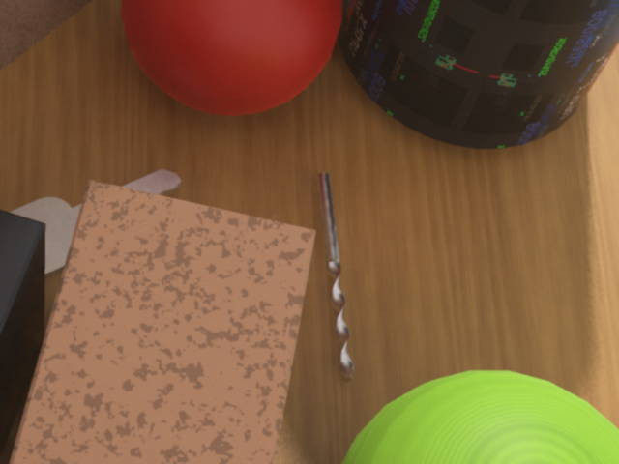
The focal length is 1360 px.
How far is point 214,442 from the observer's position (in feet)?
0.94

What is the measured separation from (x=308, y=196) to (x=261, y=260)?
0.09 m

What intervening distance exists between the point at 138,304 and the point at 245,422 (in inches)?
1.38

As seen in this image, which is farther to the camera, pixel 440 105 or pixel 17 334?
pixel 440 105

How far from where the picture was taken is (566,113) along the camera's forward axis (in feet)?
1.32

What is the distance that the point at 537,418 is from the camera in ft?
0.97

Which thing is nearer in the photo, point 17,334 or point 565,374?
point 17,334

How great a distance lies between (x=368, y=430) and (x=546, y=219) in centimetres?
11.8

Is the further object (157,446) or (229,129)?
(229,129)

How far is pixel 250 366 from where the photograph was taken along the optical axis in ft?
0.97

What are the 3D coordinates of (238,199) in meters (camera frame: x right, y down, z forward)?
(-0.020, -0.009, 0.387)

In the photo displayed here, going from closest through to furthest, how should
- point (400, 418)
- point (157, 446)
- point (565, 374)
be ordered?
point (157, 446) < point (400, 418) < point (565, 374)

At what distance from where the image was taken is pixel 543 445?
11.45 inches

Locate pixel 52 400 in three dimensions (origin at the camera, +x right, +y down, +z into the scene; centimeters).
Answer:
(-5.3, 3.5, 28.3)

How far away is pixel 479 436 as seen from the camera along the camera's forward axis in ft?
0.95

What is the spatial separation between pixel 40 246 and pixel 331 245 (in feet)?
0.34

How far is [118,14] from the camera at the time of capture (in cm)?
40.9

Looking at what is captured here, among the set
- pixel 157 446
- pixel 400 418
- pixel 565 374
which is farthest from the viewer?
pixel 565 374

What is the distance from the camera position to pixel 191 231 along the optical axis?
1.008ft

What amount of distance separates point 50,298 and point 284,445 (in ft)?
0.24

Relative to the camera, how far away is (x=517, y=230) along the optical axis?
0.40 metres

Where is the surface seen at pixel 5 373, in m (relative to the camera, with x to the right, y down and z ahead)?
(-0.068, 0.032, 0.306)

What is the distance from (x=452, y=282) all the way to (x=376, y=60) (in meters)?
0.07
